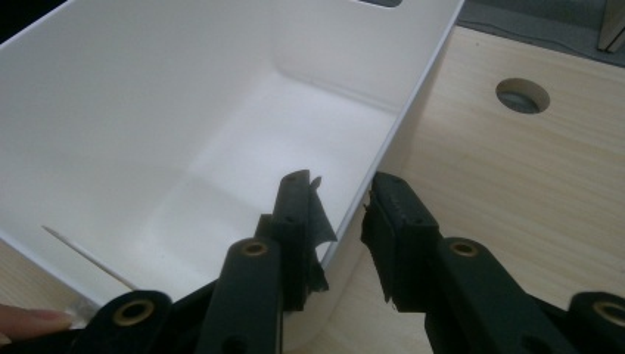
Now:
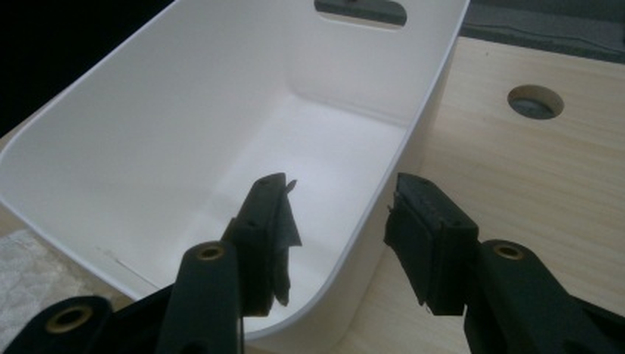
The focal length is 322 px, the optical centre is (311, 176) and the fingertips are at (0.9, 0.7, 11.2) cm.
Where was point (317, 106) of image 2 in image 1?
[303, 87]
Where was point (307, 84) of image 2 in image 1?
[293, 62]
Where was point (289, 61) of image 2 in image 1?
[275, 35]
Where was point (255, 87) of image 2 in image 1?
[237, 62]
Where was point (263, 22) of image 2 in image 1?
out of view
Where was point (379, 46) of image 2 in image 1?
[372, 26]
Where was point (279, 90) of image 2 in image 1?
[262, 66]
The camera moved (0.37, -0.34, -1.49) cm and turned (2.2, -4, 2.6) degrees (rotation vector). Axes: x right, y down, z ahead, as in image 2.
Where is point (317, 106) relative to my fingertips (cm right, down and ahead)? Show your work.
Same point in image 1: (303, 87)
Lens distortion: small
With the camera's turn undone = (303, 87) rotated by (-2.2, 4, -2.6) degrees = (322, 100)
Parallax in y = 100 - 106 = -6 px, too small to triangulate
Depth ≈ 34.6 cm
Right of the camera = (x - centre x) · depth / focal length = (317 - 311) · 34.6 / 322 = 0.6 cm
Down from the camera = (y - centre y) · depth / focal length = (106 - 176) · 34.6 / 322 = -7.5 cm
From the fingertips = (right, down, depth) - fingertips = (0.6, -7.5, 34.6) - (0.9, 0.7, 11.2) = (-0.3, -8.2, 23.4) cm
Between the fingers? no
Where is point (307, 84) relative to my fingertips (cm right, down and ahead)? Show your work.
Same point in image 1: (293, 62)
Lens distortion: small
With the camera's turn undone = (293, 62) rotated by (-2.2, 4, -2.6) degrees = (311, 76)
Parallax in y = 76 - 84 = -8 px, too small to triangulate
Depth ≈ 34.8 cm
Right of the camera = (x - centre x) · depth / focal length = (307 - 311) · 34.8 / 322 = -0.4 cm
Down from the camera = (y - centre y) · depth / focal length = (84 - 176) · 34.8 / 322 = -9.9 cm
From the fingertips = (right, down, depth) - fingertips = (-0.4, -9.9, 34.8) - (0.9, 0.7, 11.2) = (-1.3, -10.6, 23.6) cm
Between the fingers? no
